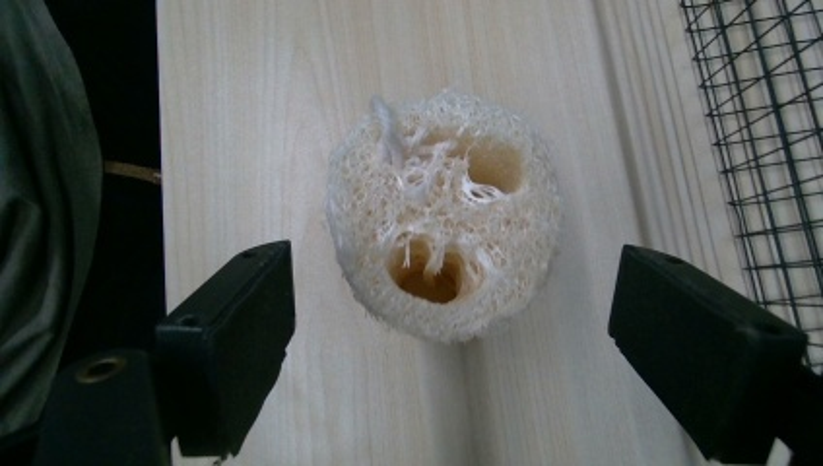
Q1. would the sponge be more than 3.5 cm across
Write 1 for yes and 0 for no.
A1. 1

